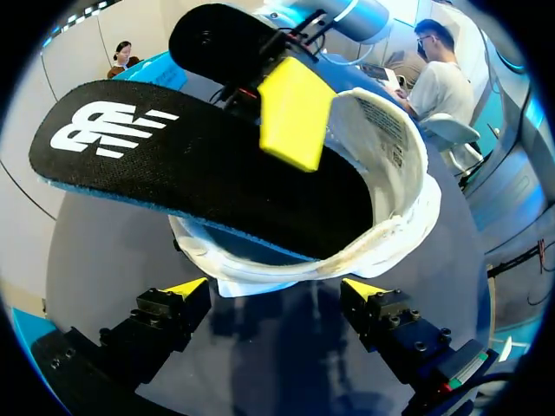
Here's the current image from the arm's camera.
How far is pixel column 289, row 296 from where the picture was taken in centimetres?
~16.8 centimetres
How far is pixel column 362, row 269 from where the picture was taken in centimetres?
~15.9 centimetres
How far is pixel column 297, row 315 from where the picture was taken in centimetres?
~15.9 centimetres
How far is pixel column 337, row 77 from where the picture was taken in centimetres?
~42.8 centimetres
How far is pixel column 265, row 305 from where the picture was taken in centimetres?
~16.4 centimetres
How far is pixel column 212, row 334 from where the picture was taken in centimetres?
~14.8 centimetres
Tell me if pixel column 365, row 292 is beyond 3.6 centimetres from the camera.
yes
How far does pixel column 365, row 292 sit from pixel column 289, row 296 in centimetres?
~10.0 centimetres
